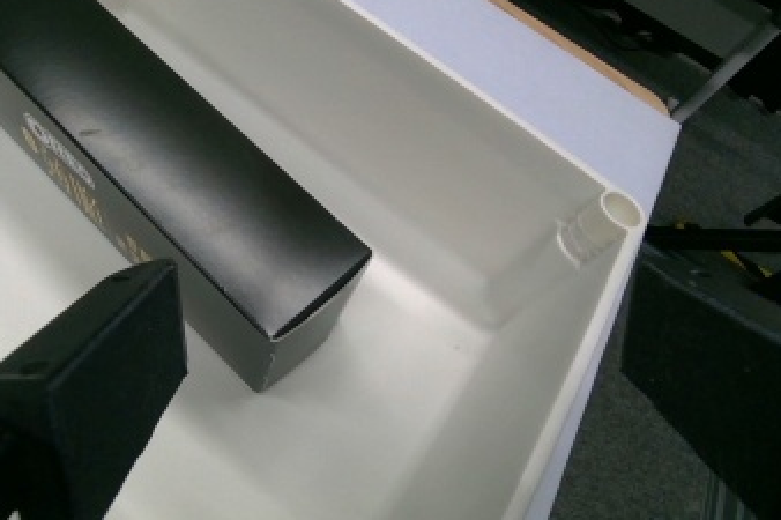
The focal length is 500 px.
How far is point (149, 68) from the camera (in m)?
0.188
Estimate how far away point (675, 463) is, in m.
1.060
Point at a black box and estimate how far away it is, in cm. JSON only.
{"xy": [149, 183], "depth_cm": 16.3}
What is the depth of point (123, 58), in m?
0.187
